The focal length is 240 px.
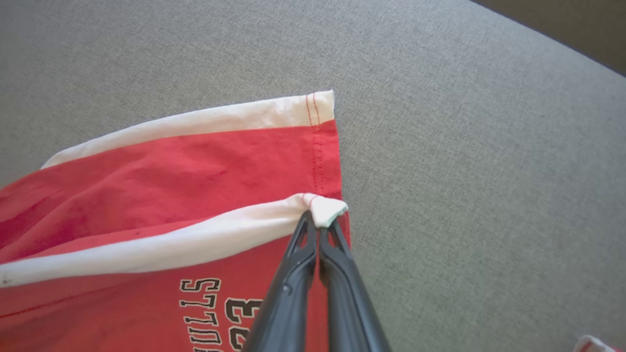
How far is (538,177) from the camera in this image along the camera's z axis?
157mm

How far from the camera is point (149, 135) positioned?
0.176 m

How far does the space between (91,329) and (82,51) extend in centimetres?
24.8

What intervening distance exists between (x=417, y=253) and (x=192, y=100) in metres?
0.204

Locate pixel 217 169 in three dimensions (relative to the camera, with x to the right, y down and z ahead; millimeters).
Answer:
(-63, -3, 162)

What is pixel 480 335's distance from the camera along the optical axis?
0.147 metres

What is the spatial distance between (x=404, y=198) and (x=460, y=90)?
3.54 inches

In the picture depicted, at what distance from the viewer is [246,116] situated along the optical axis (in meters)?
0.179

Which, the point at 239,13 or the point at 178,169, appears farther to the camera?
the point at 239,13

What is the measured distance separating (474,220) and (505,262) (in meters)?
0.032

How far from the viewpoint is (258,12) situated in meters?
0.205

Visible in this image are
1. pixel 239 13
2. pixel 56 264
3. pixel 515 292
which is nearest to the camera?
pixel 56 264

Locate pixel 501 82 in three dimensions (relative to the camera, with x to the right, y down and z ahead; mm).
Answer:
(137, -67, 172)

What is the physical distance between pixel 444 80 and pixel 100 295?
0.889 ft

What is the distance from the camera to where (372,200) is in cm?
16.6

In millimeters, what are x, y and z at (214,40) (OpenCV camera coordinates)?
(-83, -114, 203)

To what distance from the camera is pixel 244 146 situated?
173mm

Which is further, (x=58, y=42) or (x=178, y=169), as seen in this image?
(x=58, y=42)

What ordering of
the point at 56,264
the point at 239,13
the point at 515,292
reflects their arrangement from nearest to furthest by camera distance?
the point at 56,264 → the point at 515,292 → the point at 239,13

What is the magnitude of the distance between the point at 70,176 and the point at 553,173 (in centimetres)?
33.8

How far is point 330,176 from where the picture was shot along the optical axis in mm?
164

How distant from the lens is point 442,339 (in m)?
0.150

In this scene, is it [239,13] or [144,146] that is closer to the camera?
[144,146]
